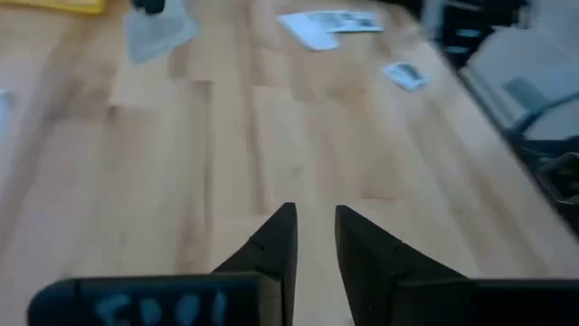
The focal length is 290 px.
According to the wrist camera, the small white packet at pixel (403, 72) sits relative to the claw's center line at 3.8 cm up.
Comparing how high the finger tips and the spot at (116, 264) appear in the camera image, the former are higher.
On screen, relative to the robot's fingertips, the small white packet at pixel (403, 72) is higher.
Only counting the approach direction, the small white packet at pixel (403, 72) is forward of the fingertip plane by 33.4 cm.
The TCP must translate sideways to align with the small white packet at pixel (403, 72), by 14.4 cm to the right.
